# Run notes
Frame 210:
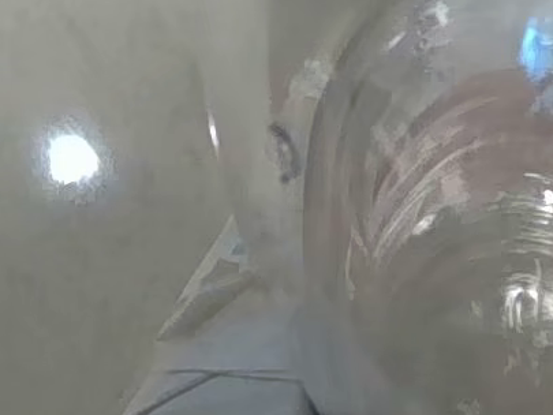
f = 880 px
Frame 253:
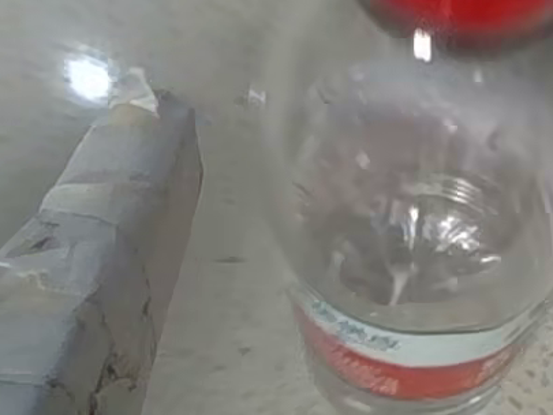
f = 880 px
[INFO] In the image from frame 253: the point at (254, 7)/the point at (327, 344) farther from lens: The point at (254, 7)
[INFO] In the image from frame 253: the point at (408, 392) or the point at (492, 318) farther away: The point at (408, 392)
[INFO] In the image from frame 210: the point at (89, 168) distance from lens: 23.4 centimetres
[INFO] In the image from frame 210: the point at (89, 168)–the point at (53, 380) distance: 5.3 centimetres
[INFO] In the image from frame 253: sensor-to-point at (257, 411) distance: 26.9 centimetres
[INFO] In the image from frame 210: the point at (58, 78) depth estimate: 24.8 centimetres
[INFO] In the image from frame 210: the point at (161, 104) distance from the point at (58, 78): 3.0 centimetres
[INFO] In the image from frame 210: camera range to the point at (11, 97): 24.7 centimetres
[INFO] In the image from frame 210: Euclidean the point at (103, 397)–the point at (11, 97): 8.6 centimetres
